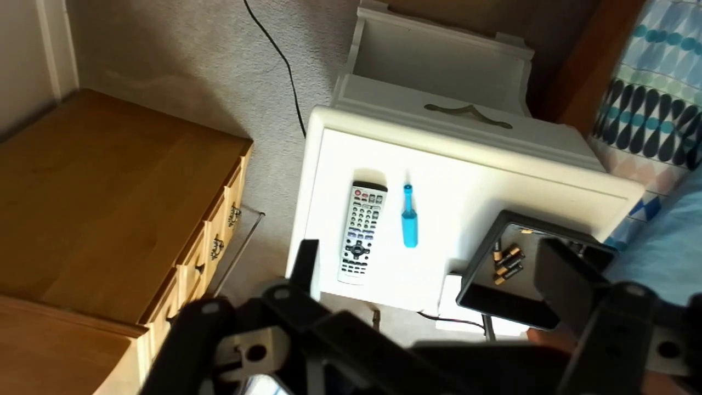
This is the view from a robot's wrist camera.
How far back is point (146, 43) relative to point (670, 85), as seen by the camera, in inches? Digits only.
24.9
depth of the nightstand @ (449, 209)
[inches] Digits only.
22.9
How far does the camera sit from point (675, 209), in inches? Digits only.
21.4
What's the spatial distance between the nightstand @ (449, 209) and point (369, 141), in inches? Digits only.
6.2
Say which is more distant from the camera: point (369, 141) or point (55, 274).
point (55, 274)
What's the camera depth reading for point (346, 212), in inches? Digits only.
23.9
